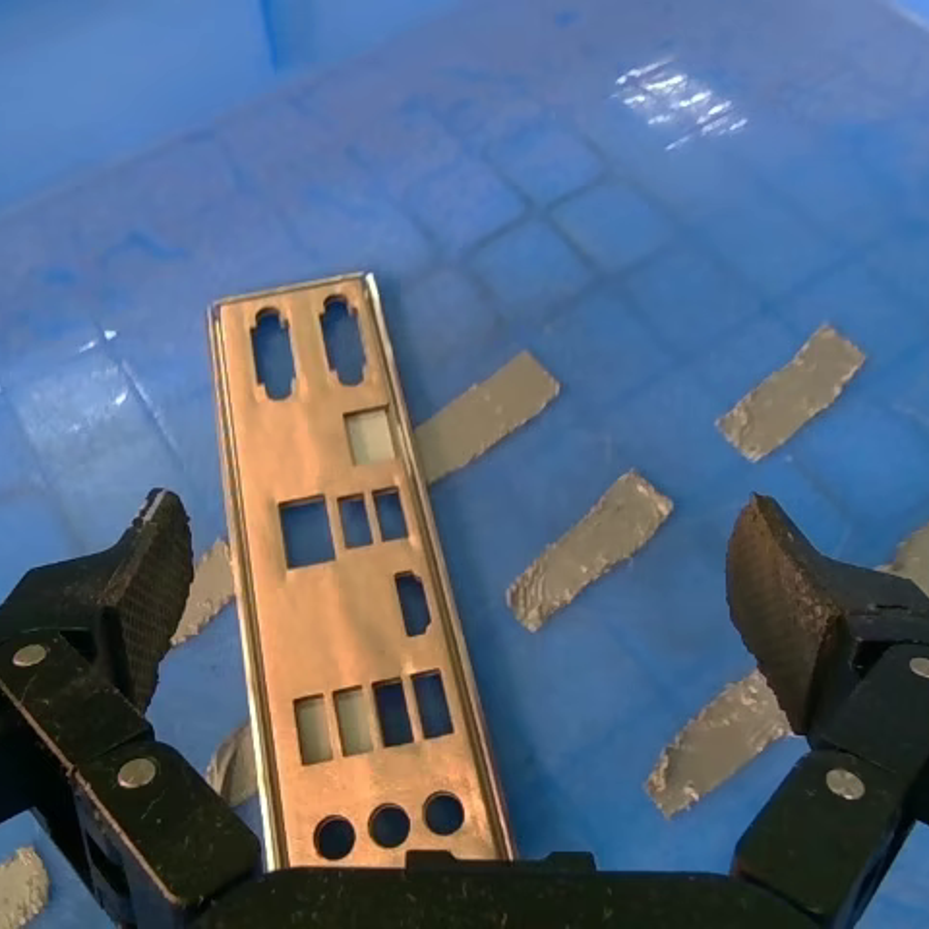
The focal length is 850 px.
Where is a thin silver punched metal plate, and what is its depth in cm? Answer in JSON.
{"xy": [355, 581], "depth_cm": 21.4}
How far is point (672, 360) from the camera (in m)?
0.244
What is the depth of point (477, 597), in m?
0.218
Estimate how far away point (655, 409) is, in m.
0.237
